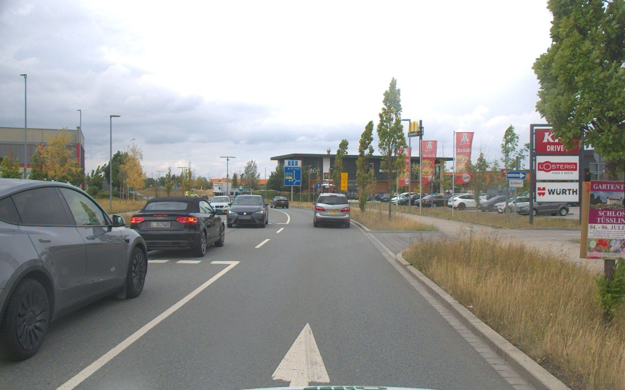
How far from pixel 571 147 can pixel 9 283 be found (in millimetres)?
6017

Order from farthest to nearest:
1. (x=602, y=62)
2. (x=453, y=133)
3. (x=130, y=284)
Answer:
(x=453, y=133), (x=130, y=284), (x=602, y=62)

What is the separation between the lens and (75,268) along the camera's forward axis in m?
5.61

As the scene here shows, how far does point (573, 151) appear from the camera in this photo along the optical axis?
20.5ft

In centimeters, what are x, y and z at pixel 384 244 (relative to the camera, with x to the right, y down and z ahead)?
(213, 160, 1683)

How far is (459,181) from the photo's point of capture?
138ft

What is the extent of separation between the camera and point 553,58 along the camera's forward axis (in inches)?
241

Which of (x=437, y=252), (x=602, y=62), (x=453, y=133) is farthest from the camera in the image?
(x=453, y=133)

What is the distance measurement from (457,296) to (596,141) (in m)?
2.84

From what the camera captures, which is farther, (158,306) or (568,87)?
(158,306)

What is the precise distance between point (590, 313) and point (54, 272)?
626cm

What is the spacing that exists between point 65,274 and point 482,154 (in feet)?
118

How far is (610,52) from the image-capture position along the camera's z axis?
20.0ft

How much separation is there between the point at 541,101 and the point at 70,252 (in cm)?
566

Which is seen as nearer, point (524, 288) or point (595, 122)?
point (595, 122)

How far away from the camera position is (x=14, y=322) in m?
4.47

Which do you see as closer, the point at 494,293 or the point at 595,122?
the point at 595,122

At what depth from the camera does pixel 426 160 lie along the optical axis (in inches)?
1951

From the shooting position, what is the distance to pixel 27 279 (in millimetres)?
4825

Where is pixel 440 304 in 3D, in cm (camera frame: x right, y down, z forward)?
(180, 156, 766)

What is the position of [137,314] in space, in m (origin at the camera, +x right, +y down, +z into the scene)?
(-2.28, 1.48, 6.65)

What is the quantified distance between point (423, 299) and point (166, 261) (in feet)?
20.5

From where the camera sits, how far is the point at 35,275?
5.07 meters
